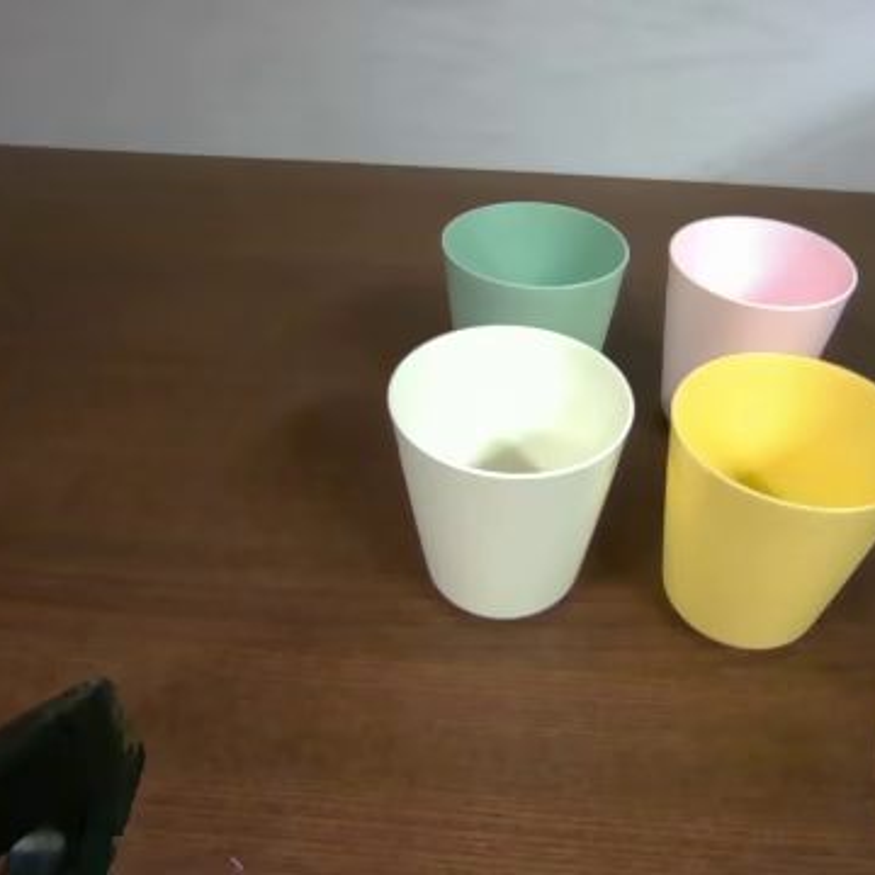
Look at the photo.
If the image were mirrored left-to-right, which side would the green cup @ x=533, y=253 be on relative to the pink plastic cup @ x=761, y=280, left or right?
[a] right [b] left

a

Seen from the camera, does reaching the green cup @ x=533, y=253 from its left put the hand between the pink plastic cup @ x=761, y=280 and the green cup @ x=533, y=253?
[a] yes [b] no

b

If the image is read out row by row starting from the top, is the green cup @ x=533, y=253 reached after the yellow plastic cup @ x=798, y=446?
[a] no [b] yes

a

